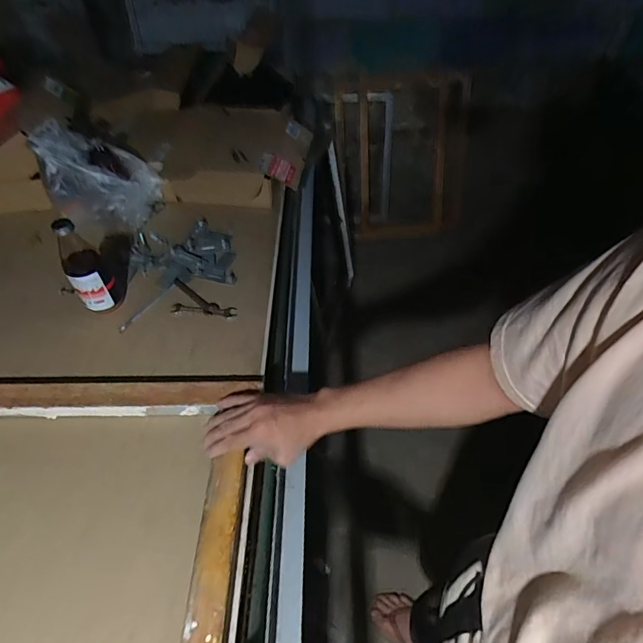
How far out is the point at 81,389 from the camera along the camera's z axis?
1.951ft

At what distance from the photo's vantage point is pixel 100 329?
2.283 ft

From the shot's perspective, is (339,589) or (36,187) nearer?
(36,187)

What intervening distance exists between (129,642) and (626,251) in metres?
0.575

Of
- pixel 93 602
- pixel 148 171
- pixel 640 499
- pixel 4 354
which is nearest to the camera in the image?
pixel 640 499

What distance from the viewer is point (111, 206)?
2.612 ft

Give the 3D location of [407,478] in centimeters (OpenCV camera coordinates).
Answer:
(29.3, 53.3, 145.7)

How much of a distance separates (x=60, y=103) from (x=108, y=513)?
0.865 meters

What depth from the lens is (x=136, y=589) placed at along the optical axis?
0.474 meters

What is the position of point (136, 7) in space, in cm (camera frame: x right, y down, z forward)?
(-57.1, -97.0, 132.7)

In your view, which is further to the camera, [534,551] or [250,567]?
[250,567]

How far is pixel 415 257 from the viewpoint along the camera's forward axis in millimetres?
2047

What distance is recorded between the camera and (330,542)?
1.330 metres

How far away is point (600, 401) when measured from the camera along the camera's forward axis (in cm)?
27.2

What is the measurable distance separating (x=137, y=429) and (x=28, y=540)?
0.163 meters

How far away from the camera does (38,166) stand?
785mm

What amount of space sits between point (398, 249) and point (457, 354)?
5.194 feet

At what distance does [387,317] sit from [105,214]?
1510mm

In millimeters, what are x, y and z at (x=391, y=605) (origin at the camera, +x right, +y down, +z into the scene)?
(192, 782, 1181)

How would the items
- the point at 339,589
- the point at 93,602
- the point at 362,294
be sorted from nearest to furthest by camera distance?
the point at 93,602 → the point at 339,589 → the point at 362,294

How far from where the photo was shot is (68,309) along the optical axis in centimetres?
71.3

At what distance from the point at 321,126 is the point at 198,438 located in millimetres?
1122

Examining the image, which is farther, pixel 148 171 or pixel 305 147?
pixel 305 147
